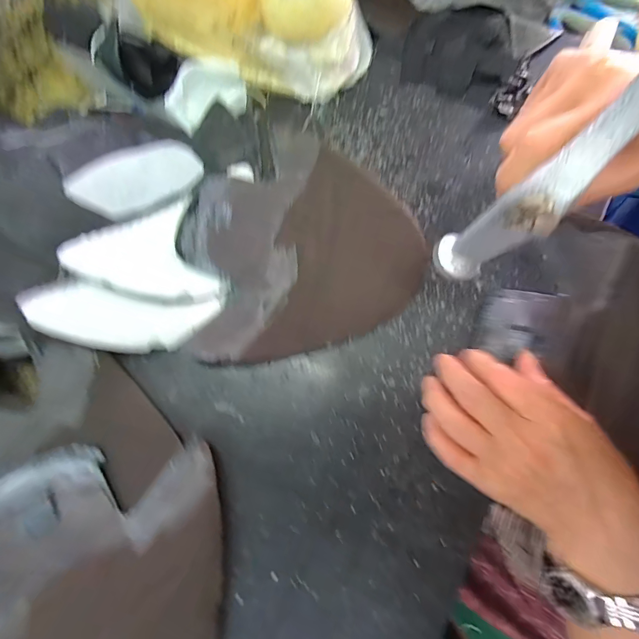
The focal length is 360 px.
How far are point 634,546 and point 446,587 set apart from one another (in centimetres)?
10.5

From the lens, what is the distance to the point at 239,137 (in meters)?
0.32

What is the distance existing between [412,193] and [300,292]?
0.13m

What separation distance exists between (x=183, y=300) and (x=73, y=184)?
11.7 cm

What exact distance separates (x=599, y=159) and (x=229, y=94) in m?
0.31

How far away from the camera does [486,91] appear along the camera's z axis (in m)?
0.32

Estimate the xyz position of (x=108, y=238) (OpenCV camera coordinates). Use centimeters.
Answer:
(-15.2, -5.8, 26.0)

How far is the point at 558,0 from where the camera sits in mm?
376

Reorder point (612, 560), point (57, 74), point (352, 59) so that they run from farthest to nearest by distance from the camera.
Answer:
1. point (57, 74)
2. point (352, 59)
3. point (612, 560)

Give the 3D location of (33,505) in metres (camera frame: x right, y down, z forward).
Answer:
(-0.184, 0.120, 0.231)

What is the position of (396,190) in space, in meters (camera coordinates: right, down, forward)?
(0.065, -0.110, 0.305)

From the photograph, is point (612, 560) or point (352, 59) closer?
point (612, 560)

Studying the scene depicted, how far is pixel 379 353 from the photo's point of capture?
0.883 feet

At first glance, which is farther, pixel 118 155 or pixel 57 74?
pixel 57 74

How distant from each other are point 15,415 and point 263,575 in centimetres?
20.4

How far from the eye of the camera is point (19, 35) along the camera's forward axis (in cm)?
33.1

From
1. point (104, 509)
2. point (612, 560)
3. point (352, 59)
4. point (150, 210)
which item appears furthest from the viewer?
point (352, 59)

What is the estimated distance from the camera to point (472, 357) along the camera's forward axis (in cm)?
24.3

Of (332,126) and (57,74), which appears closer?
(332,126)

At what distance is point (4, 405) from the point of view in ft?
0.83

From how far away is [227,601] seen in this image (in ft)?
0.73

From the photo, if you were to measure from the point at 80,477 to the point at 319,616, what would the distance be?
17.8 cm

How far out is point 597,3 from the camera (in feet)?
1.23
